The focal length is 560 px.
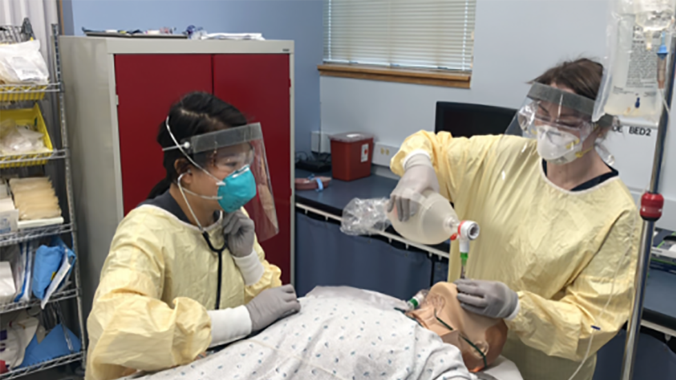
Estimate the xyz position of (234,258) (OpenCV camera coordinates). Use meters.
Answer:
(-0.30, 0.20, 1.64)

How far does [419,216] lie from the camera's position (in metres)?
1.66

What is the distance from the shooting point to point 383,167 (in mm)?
3479

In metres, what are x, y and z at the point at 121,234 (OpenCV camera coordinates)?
(-0.54, 0.11, 1.39)

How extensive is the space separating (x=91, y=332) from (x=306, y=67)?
9.03 feet

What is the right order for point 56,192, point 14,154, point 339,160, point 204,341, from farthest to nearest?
point 339,160 > point 56,192 > point 14,154 > point 204,341

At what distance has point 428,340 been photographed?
1368 millimetres

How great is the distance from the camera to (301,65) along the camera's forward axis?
12.1ft

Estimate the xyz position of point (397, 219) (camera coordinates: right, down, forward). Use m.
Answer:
(0.18, 0.09, 1.68)

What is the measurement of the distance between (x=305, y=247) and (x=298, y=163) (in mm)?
662

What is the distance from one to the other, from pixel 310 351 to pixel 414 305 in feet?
1.54

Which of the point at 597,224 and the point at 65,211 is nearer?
the point at 597,224

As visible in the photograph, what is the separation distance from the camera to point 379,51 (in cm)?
351

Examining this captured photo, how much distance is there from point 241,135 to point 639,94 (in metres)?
0.94

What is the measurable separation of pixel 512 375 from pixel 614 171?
25.0 inches

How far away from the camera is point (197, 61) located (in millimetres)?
2592

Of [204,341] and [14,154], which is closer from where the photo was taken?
[204,341]

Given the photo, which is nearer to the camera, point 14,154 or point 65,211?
point 14,154

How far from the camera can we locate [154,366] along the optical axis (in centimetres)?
123

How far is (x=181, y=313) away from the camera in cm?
127

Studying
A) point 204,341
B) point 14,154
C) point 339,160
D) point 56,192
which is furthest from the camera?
point 339,160

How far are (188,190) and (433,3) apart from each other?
7.05 ft

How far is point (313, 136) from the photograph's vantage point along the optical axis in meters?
3.86
